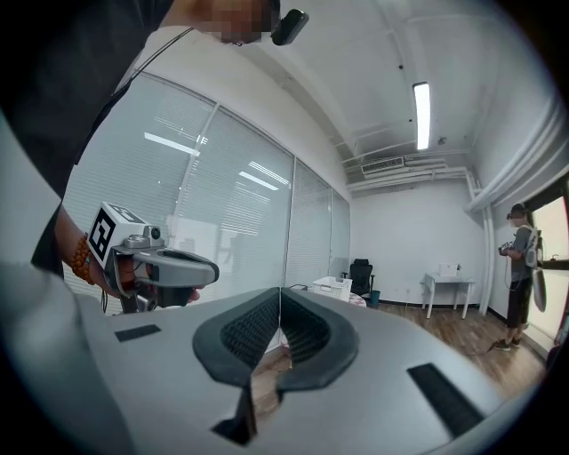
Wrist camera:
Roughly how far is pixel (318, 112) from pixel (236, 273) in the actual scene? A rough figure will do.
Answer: 2819 mm.
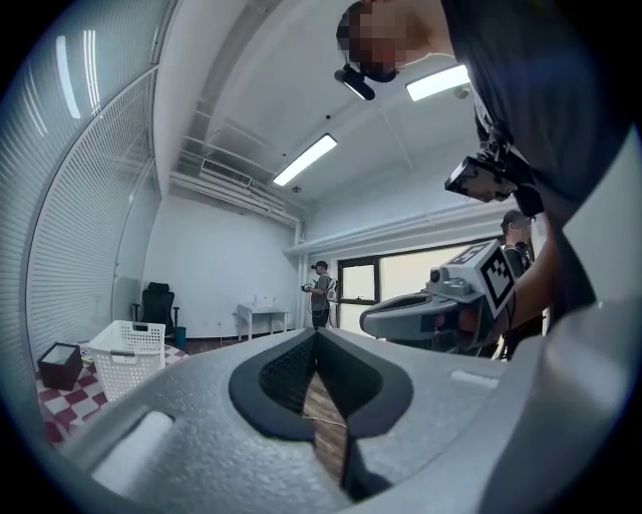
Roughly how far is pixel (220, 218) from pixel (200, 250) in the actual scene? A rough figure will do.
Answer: 759 mm.
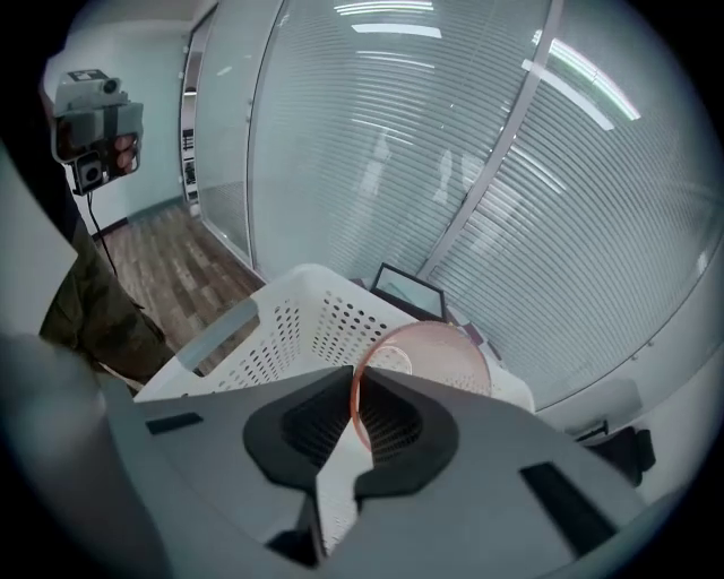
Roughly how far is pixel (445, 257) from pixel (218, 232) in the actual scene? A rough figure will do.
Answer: 1838 mm.
